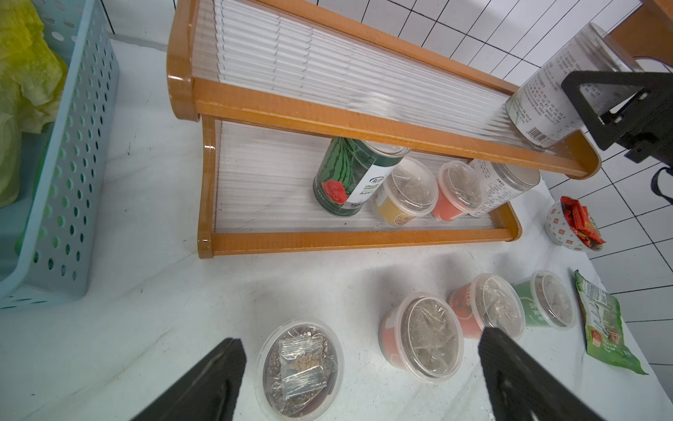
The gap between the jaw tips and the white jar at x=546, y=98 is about 336 millimetres.
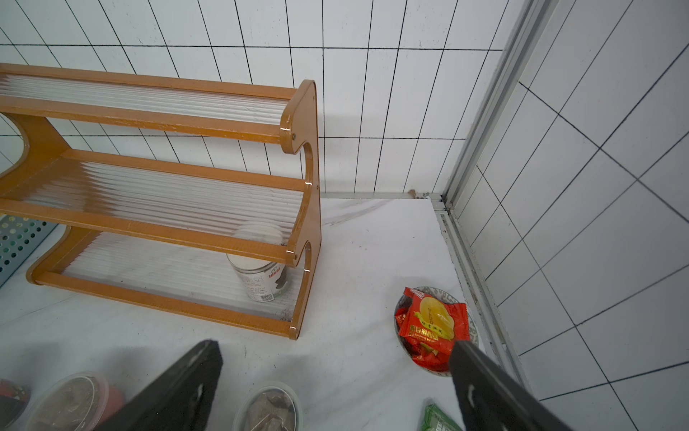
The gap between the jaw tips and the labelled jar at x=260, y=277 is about 284 millimetres.
